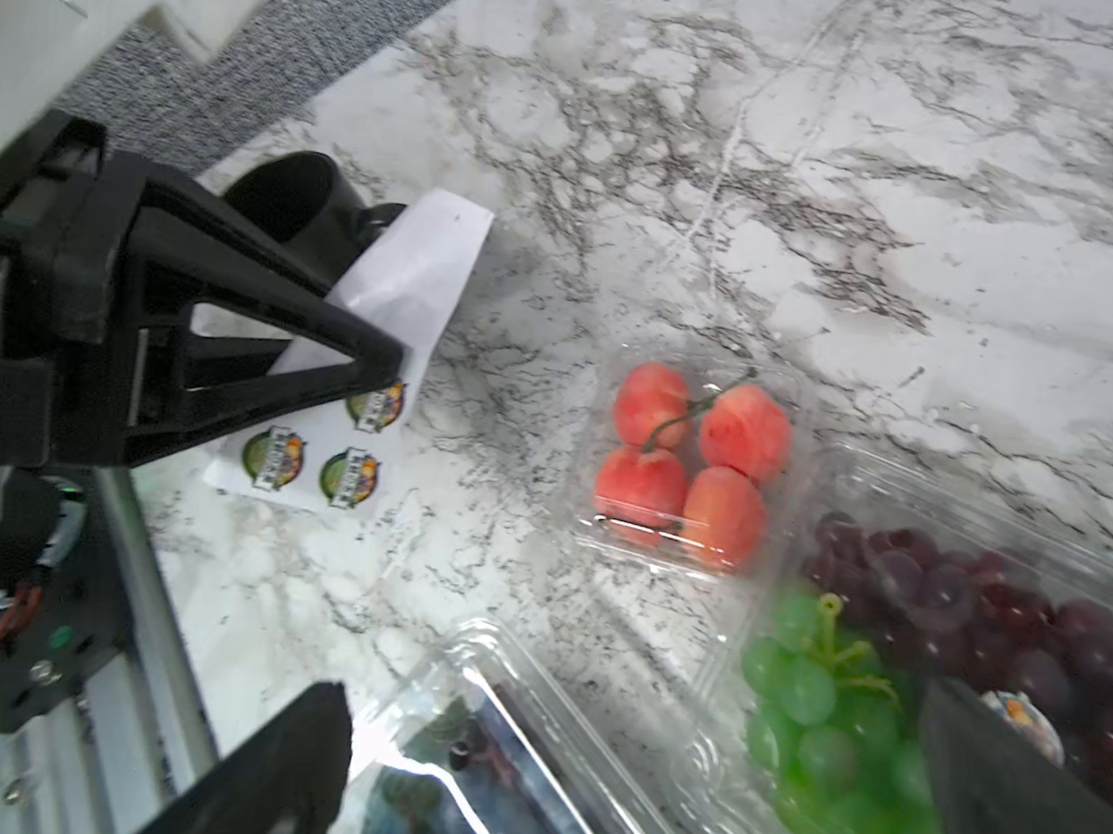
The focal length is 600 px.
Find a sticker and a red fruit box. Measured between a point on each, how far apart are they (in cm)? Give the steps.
Sticker: at (352, 470), depth ≈ 20.1 cm
Red fruit box: at (692, 451), depth ≈ 28.7 cm
Gap across the image ≈ 12.2 cm
Depth gap = 28.7 - 20.1 = 8.6 cm
Straight-line distance = √(gap across the image² + depth gap²) = √(12.2² + 8.6²) = 14.9 cm
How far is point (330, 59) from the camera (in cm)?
65.3
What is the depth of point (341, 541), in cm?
33.4
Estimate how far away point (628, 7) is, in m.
0.545
